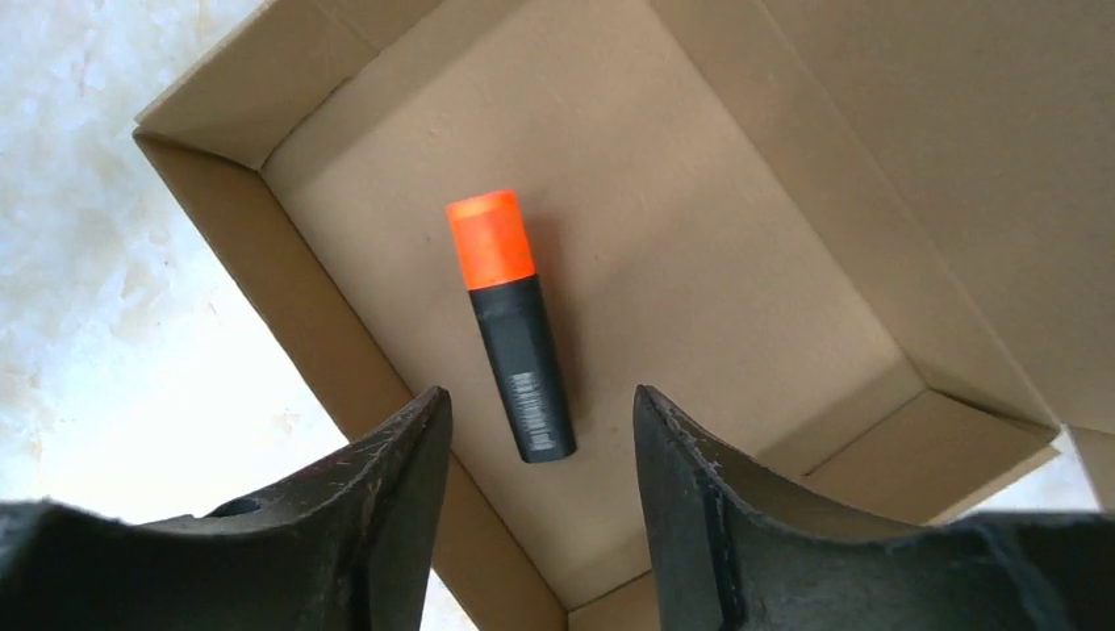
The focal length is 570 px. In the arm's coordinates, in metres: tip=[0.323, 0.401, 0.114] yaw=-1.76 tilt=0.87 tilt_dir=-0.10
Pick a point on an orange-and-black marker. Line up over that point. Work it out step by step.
Orange-and-black marker: at (485, 220)
Where the gripper would land: (569, 367)
Error right in the image ≈ -0.029 m
Error up in the image ≈ 0.058 m
Image right, in the arm's axes = (cos(yaw), sin(yaw)) = (cos(-1.76), sin(-1.76)) = (-0.188, -0.982)
Image up, in the arm's axes = (-sin(yaw), cos(yaw)) = (0.982, -0.188)
Move = error right × image right + error up × image up = -0.029 × (-0.188, -0.982) + 0.058 × (0.982, -0.188) = (0.062, 0.018) m
New position = tip + move = (0.323, 0.401) + (0.062, 0.018) = (0.385, 0.419) m
Length of the move = √(0.062² + 0.018²) = 0.065 m
Lined up to begin with (within 0.02 m)? 0.065 ≥ 0.02, so no
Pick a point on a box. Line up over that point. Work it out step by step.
Box: at (806, 174)
Where the gripper would land: (569, 367)
Error right in the image ≈ 0.088 m
Error up in the image ≈ 0.073 m
Image right, in the arm's axes = (cos(yaw), sin(yaw)) = (cos(-1.76), sin(-1.76)) = (-0.188, -0.982)
Image up, in the arm's axes = (-sin(yaw), cos(yaw)) = (0.982, -0.188)
Move = error right × image right + error up × image up = 0.088 × (-0.188, -0.982) + 0.073 × (0.982, -0.188) = (0.055, -0.100) m
New position = tip + move = (0.323, 0.401) + (0.055, -0.100) = (0.378, 0.301) m
Length of the move = √(0.055² + (-0.100)²) = 0.114 m
Lined up to begin with (within 0.02 m)? 0.114 ≥ 0.02, so no
